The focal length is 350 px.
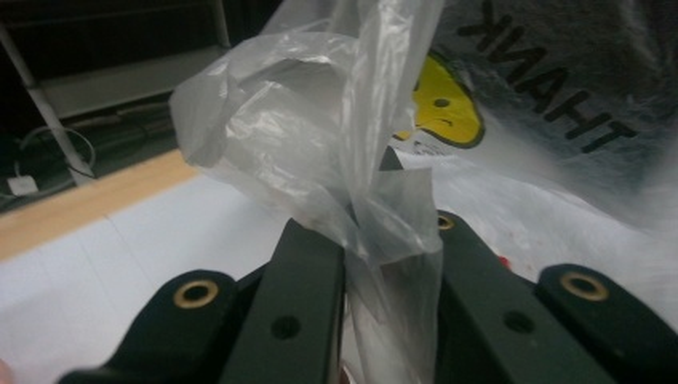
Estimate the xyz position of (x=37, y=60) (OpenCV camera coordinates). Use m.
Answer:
(-1.141, -0.501, 1.302)

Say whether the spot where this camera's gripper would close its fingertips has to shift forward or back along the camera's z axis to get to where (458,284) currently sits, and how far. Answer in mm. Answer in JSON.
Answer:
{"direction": "back", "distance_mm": 43}

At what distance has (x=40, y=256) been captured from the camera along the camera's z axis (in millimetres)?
304

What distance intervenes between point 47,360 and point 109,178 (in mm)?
228

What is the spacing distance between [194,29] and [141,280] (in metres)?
1.643

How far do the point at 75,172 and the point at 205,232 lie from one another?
1.493 m

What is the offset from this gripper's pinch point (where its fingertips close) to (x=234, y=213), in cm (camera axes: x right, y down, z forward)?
(-11.0, 2.6, 24.0)

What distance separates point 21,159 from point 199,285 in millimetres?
1853

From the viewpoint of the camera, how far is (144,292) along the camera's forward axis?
27.9 centimetres

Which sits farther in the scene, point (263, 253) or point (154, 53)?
point (154, 53)

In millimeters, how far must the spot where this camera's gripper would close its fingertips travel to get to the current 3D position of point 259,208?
260

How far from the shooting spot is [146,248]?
0.312 metres

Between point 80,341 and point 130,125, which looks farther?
point 130,125

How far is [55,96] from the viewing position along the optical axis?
1351mm

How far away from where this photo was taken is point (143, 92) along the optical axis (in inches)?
61.51

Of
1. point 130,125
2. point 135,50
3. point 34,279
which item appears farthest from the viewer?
point 130,125

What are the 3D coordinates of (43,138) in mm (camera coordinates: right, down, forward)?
(-1200, -220, 1397)

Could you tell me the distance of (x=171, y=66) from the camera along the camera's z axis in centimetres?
159.0

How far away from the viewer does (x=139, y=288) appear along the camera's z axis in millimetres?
281

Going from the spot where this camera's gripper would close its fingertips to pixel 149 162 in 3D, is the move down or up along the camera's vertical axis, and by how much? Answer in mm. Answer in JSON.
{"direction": "up", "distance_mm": 33}

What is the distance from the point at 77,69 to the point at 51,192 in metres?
0.510

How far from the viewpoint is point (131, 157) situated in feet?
5.207

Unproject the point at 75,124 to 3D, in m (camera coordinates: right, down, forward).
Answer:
(-1.112, -0.289, 1.452)

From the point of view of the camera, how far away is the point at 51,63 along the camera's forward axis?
52.55 inches

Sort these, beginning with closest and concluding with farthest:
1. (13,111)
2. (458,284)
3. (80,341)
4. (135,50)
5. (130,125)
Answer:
(458,284)
(80,341)
(13,111)
(135,50)
(130,125)

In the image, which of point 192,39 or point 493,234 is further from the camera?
point 192,39

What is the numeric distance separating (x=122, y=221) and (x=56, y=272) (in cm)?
6.7
